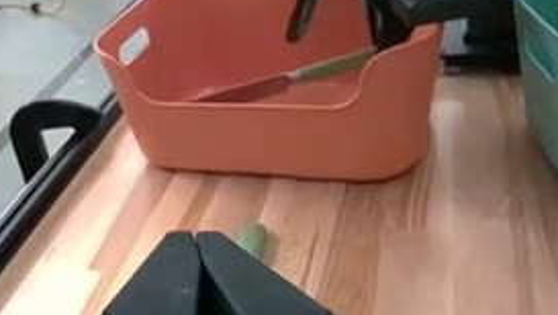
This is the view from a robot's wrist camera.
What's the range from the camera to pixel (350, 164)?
Looks like 52.8 cm.

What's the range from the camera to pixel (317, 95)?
Looks like 66.7 cm.

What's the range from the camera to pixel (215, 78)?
Looks like 69.3 cm.

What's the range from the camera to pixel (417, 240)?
Looks like 48.3 cm.

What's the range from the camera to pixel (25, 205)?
Looks like 53.8 cm.

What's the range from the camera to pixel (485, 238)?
Looks like 47.9 cm.

